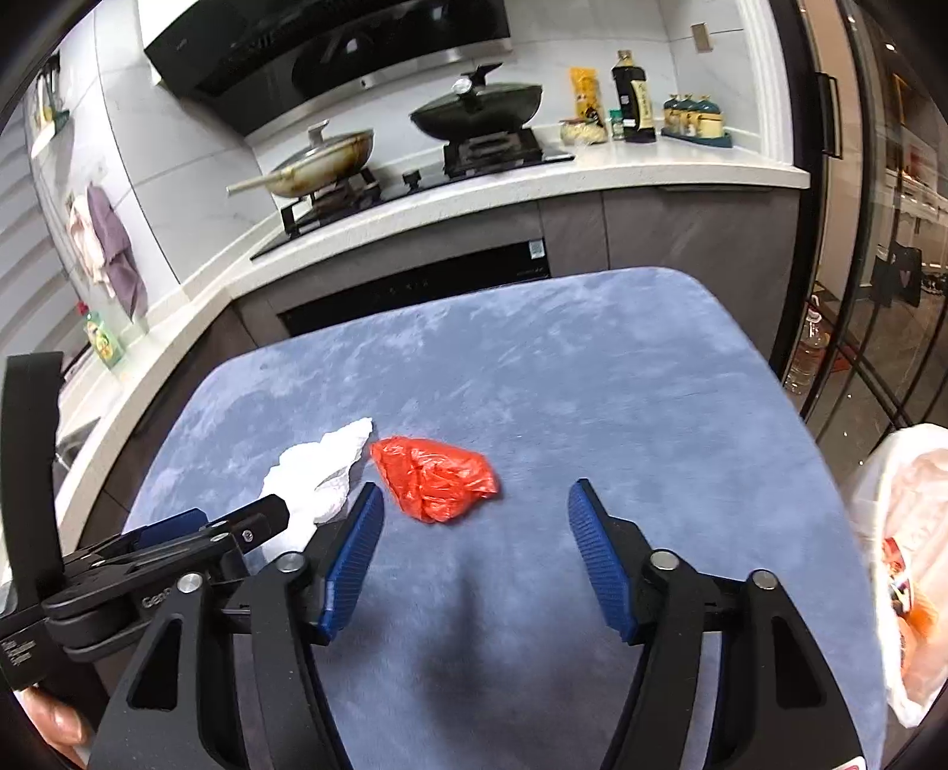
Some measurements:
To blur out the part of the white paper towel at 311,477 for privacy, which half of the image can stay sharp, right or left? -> right
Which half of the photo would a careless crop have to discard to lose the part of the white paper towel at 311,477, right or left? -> left
